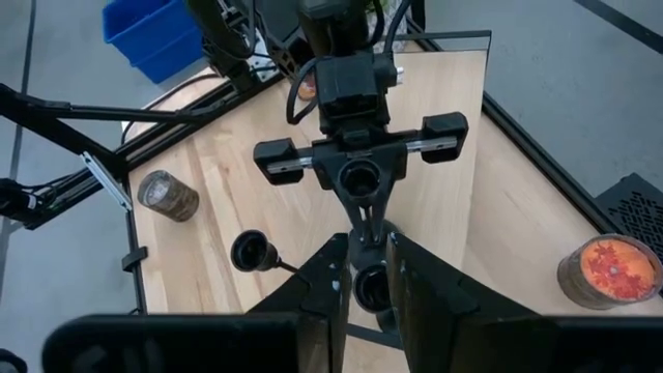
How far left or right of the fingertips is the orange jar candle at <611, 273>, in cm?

right: 31.3

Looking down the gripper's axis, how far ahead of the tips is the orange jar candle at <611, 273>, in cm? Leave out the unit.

23.0

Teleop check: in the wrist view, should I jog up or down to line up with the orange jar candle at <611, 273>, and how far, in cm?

down: 17.1

